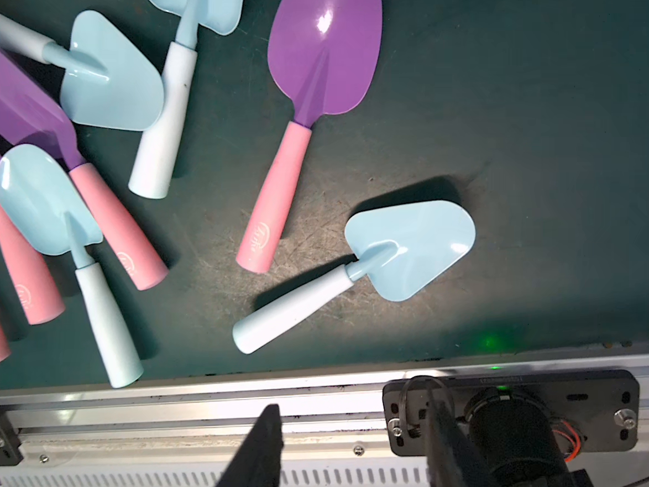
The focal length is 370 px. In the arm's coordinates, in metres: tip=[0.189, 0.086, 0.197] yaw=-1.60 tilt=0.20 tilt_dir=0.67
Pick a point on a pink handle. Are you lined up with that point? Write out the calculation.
Pink handle: pixel (281, 182)
Going straight down, the gripper lands at: (381, 215)
Offset right in the picture ≈ -0.070 m
Offset up in the picture ≈ 0.022 m
Picture right, in the arm's axes = (cos(yaw), sin(yaw)) = (cos(-1.60), sin(-1.60)) = (-0.029, -1.000)
Picture up, in the arm's axes = (-sin(yaw), cos(yaw)) = (1.000, -0.029)
Move = offset right × picture right + offset up × picture up = -0.070 × (-0.029, -1.000) + 0.022 × (1.000, -0.029) = (0.024, 0.069) m
Target = tip + move = (0.189, 0.086) + (0.024, 0.069) = (0.213, 0.155) m
Length of the move = √(0.024² + 0.069²) = 0.073 m
Lined up (within 0.02 m)? 0.073 ≥ 0.02, so no
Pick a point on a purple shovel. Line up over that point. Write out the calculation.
Purple shovel: pixel (325, 35)
Going straight down, the gripper lands at: (381, 215)
Offset right in the picture ≈ -0.040 m
Offset up in the picture ≈ 0.111 m
Picture right, in the arm's axes = (cos(yaw), sin(yaw)) = (cos(-1.60), sin(-1.60)) = (-0.029, -1.000)
Picture up, in the arm's axes = (-sin(yaw), cos(yaw)) = (1.000, -0.029)
Move = offset right × picture right + offset up × picture up = -0.040 × (-0.029, -1.000) + 0.111 × (1.000, -0.029) = (0.112, 0.037) m
Target = tip + move = (0.189, 0.086) + (0.112, 0.037) = (0.301, 0.123) m
Length of the move = √(0.112² + 0.037²) = 0.118 m
Lined up before the move (within 0.02 m)? 0.118 ≥ 0.02, so no
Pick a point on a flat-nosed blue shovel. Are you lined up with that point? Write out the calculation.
Flat-nosed blue shovel: pixel (42, 203)
Going straight down, the gripper lands at: (381, 215)
Offset right in the picture ≈ -0.272 m
Offset up in the picture ≈ -0.002 m
Picture right, in the arm's axes = (cos(yaw), sin(yaw)) = (cos(-1.60), sin(-1.60)) = (-0.029, -1.000)
Picture up, in the arm's axes = (-sin(yaw), cos(yaw)) = (1.000, -0.029)
Move = offset right × picture right + offset up × picture up = -0.272 × (-0.029, -1.000) + (-0.002) × (1.000, -0.029) = (0.006, 0.272) m
Target = tip + move = (0.189, 0.086) + (0.006, 0.272) = (0.195, 0.358) m
Length of the move = √(0.006² + 0.272²) = 0.272 m
Lined up (within 0.02 m)? 0.272 ≥ 0.02, so no
